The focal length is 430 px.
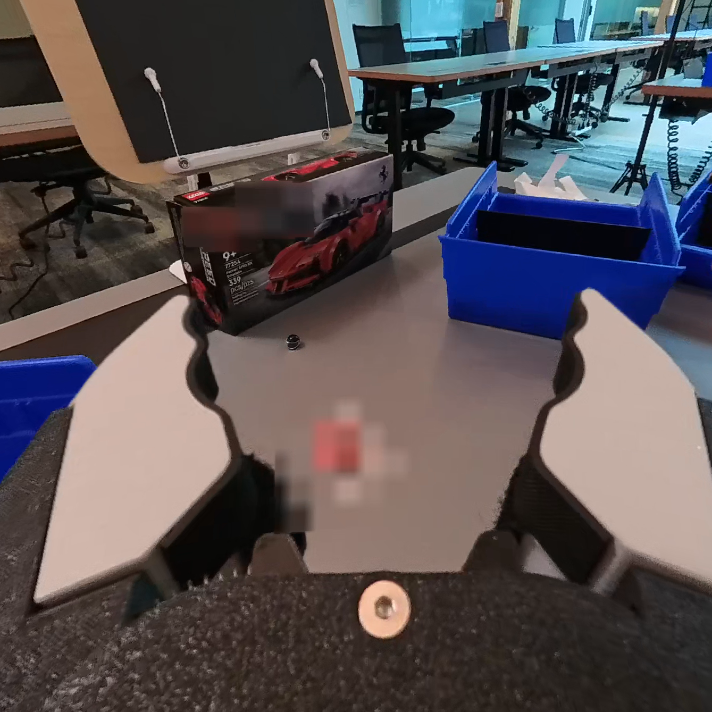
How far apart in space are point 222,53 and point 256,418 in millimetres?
402

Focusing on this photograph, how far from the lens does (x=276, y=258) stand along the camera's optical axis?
1.511 feet

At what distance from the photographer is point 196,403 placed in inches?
3.43

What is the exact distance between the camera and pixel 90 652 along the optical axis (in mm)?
57

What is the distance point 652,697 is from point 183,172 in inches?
20.43

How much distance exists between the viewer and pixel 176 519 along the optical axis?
0.226 ft

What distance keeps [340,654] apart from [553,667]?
0.074 feet

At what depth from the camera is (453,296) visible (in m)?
0.446

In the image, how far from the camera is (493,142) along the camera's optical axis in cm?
331.4

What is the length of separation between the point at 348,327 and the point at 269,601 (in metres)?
0.423

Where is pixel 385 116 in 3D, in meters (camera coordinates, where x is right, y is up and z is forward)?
(0.211, 1.651, 2.743)

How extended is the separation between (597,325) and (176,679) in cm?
9.9

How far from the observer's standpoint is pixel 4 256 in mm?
2424

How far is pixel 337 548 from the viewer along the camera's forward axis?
0.934 ft

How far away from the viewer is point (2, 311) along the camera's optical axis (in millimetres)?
1953

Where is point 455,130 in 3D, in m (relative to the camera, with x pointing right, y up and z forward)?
(1.112, 2.517, 4.388)

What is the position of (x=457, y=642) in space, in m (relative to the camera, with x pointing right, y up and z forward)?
(0.012, -0.031, 0.050)

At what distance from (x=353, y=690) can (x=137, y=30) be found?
1.807 ft
